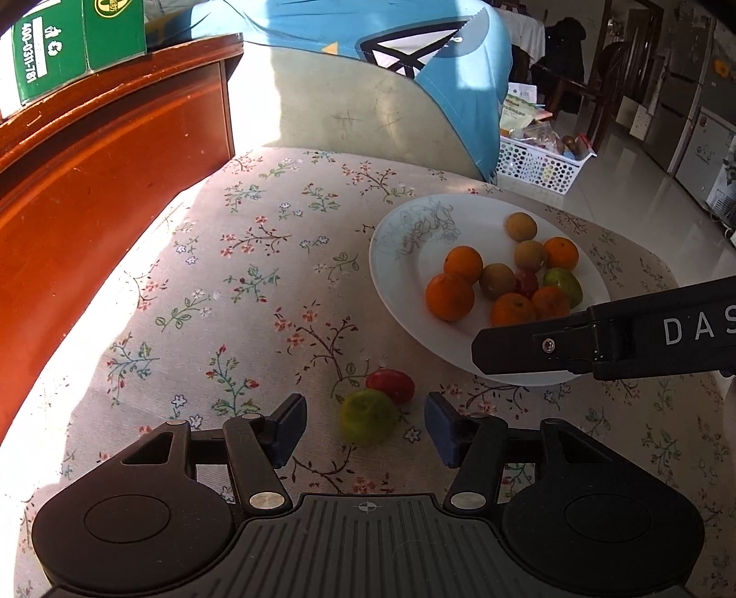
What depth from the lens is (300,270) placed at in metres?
0.254

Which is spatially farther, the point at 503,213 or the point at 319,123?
the point at 319,123

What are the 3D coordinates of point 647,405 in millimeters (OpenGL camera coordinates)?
(213, -67, -191)

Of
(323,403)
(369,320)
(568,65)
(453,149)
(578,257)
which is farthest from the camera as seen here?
(568,65)

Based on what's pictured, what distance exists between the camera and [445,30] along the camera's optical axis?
23.9cm

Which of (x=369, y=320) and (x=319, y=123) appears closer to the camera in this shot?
(x=369, y=320)

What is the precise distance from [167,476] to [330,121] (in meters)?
0.384

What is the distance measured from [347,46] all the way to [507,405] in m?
0.357

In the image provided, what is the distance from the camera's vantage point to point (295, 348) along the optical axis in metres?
0.210

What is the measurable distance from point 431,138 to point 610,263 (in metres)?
0.234

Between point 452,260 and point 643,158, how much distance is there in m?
3.244

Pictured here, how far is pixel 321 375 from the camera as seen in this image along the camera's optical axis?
196 mm

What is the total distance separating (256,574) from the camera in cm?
4.1

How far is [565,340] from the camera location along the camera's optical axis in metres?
0.093

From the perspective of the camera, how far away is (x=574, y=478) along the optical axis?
0.200 ft

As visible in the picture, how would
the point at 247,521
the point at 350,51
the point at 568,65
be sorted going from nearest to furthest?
the point at 247,521, the point at 350,51, the point at 568,65

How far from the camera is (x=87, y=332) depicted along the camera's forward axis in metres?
0.199

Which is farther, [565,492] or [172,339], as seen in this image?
[172,339]

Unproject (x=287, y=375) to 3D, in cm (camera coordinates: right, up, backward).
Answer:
(-4.8, -3.4, -19.8)

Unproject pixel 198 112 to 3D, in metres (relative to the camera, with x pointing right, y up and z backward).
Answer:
(-0.183, 0.220, -0.286)

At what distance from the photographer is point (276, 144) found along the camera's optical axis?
0.378m

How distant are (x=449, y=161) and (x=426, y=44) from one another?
13.6cm
